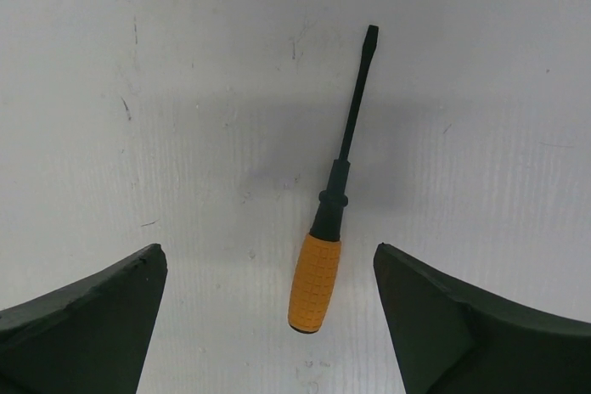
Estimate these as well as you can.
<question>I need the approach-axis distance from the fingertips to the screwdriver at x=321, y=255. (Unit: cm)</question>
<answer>About 1.8 cm.</answer>
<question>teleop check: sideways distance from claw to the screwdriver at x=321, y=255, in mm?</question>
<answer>27 mm right.</answer>
